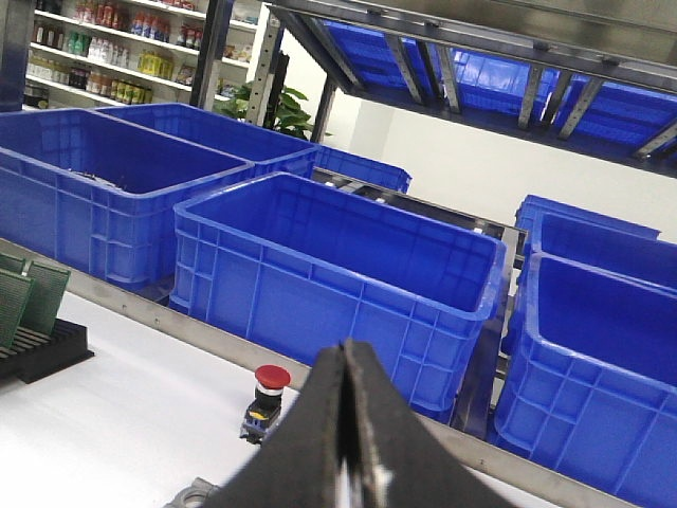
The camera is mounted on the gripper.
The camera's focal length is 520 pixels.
Tell me how much more distant the surface at (x=313, y=251) is than the surface at (x=134, y=301). Write numbers in words. two hundred twenty-one millimetres
Tell me how much more distant the surface at (x=605, y=341) is than the surface at (x=272, y=435). Write numbers in words. seven hundred fifty-four millimetres
Tell me how much more distant the surface at (x=203, y=212) is than the surface at (x=76, y=362). Write numbers in words. one hundred thirty-nine millimetres
